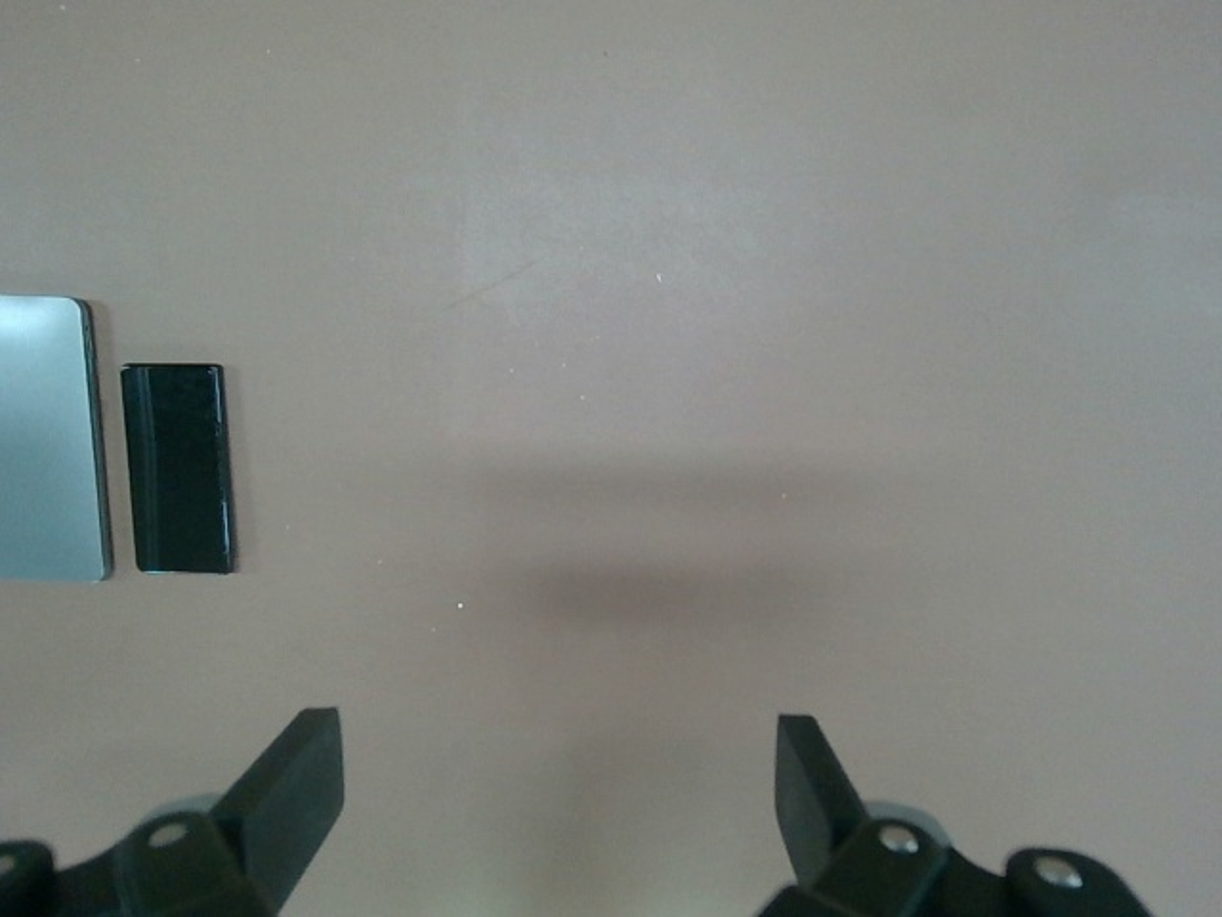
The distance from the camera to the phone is 54.7 cm.
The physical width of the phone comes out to 7.6 cm.
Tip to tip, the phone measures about 15.9 cm.
